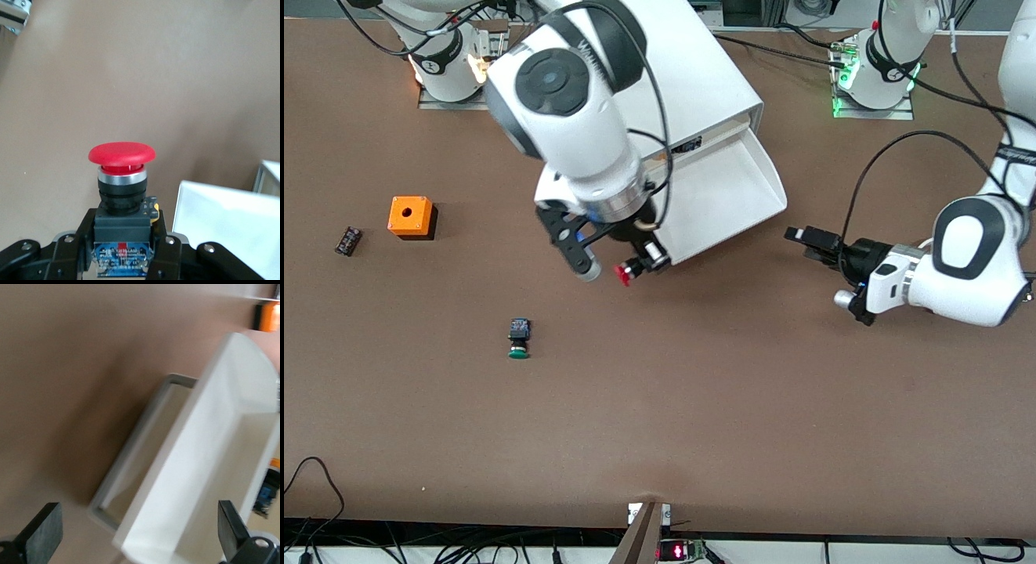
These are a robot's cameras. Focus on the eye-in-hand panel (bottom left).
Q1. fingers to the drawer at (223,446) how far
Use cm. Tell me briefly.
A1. About 26.7 cm.

